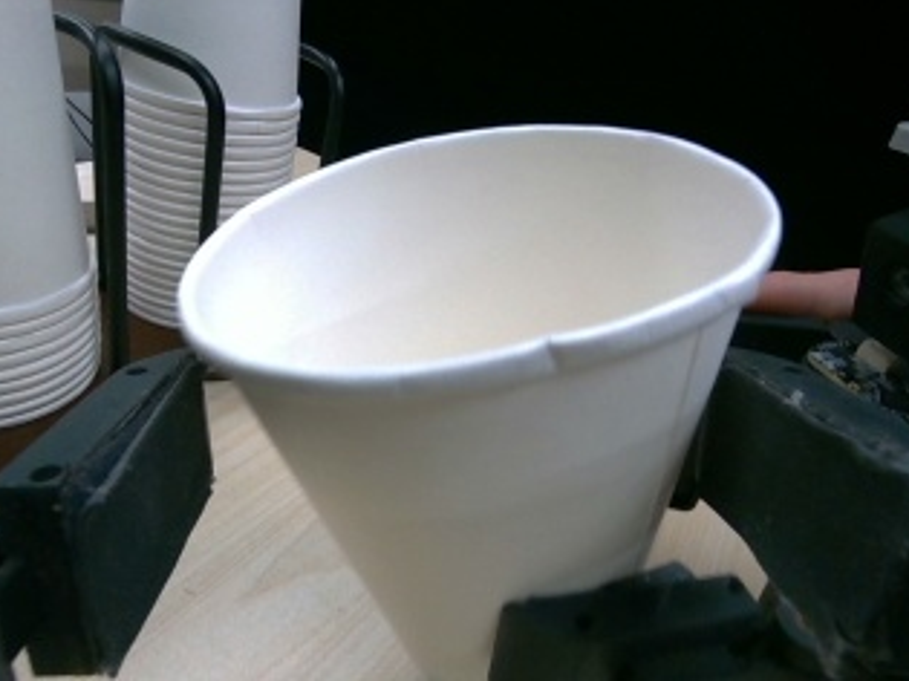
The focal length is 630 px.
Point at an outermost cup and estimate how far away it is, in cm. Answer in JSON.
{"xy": [460, 307], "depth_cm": 12.3}
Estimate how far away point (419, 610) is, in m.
0.10
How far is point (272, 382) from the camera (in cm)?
6.8
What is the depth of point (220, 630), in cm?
17.9
